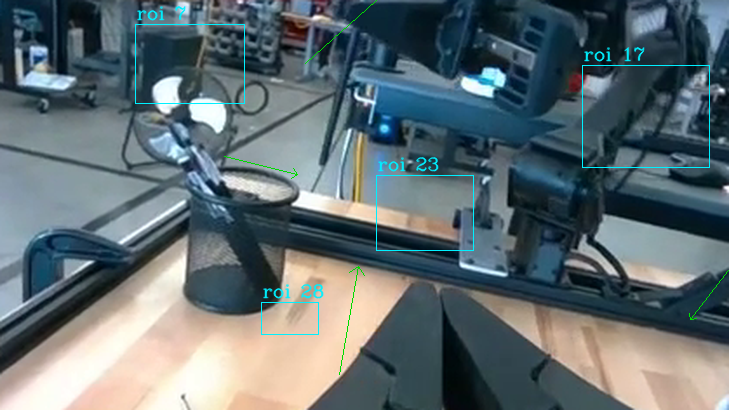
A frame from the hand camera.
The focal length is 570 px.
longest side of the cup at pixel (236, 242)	12.0 cm.
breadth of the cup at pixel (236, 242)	7.7 cm.
